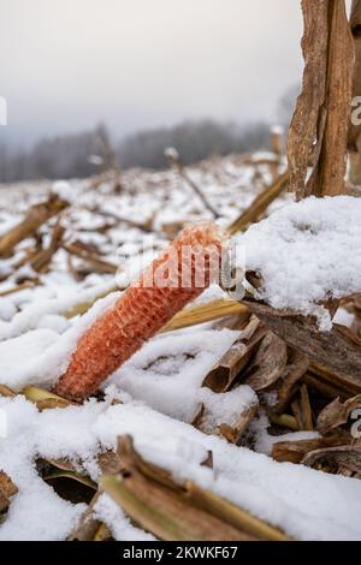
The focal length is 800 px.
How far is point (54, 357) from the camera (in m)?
0.651
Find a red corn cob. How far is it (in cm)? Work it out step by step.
Pixel: (143, 310)
Opposite edges: (61, 396), (218, 232)
Apparent span = sqrt((218 - 61)^2 + (396 - 232)^2) = 227 px
Physical span: about 16.0 cm
Depth = focal length * physical span / apparent span = 800 * 16.0 / 227 = 56.4 cm
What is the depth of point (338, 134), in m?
0.603
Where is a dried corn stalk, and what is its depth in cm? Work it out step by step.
Pixel: (178, 504)
Opposite edges: (106, 475), (284, 540)
Apparent span = sqrt((284 - 106)^2 + (540 - 475)^2) = 189 px
Physical span: about 10.9 cm
Depth = focal length * physical span / apparent span = 800 * 10.9 / 189 = 46.1 cm
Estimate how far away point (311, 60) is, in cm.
58.6
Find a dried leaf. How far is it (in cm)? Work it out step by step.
Pixel: (266, 363)
Opposite edges: (254, 390), (279, 339)
Apparent span = sqrt((279 - 254)^2 + (390 - 339)^2) = 57 px
Physical span: about 4.5 cm
Depth = focal length * physical span / apparent span = 800 * 4.5 / 57 = 63.2 cm
